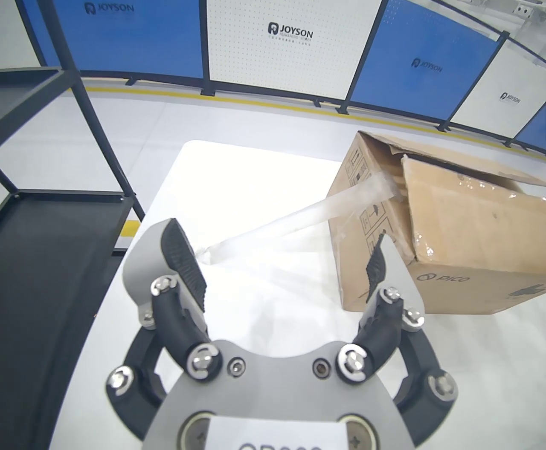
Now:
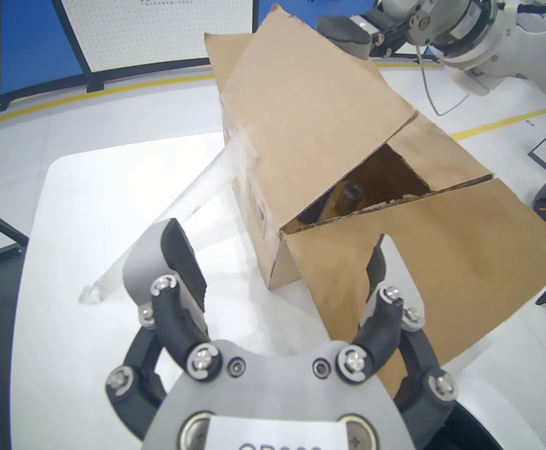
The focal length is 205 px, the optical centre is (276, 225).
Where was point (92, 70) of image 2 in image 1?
[211, 78]
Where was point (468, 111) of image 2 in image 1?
out of view
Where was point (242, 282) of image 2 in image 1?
[321, 293]
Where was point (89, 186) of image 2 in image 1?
[213, 169]
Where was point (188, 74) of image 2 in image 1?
[284, 102]
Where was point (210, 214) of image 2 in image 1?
[303, 225]
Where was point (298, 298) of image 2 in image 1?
hidden
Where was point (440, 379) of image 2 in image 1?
on the gripper
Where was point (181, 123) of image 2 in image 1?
[267, 141]
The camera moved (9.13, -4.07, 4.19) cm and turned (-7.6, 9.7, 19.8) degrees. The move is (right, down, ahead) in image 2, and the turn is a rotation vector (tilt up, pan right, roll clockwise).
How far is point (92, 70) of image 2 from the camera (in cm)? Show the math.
Same point in image 1: (211, 78)
Lens distortion: too large to triangulate
Depth by eye ≈ 156.7 cm
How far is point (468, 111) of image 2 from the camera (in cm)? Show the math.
Same point in image 1: out of view, so can't triangulate
Depth by eye ≈ 220.5 cm
